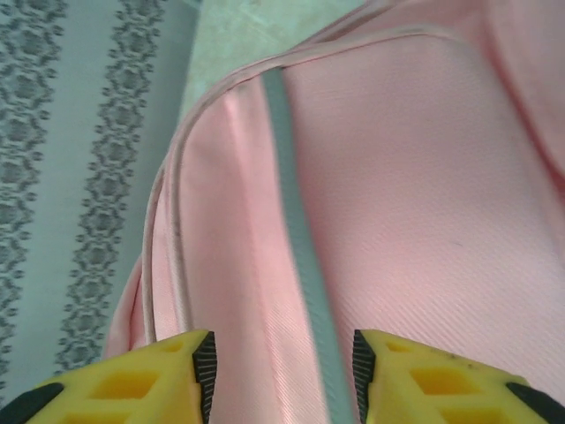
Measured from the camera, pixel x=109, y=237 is 0.591 m away.
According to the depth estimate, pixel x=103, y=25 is 0.520 m from the camera.
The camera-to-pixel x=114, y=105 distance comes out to 0.554 m.
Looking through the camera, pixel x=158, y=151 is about 0.616 m away.
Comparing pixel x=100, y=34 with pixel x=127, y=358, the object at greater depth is pixel x=100, y=34.
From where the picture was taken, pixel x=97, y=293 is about 0.596 m away.
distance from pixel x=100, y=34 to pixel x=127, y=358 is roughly 0.591 m
